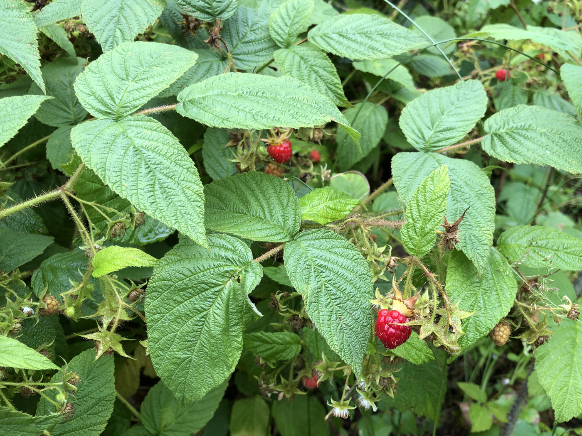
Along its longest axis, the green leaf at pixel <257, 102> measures 91 millimetres.
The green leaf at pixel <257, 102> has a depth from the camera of 253 millimetres.
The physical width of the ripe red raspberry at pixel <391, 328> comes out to 15 millimetres.
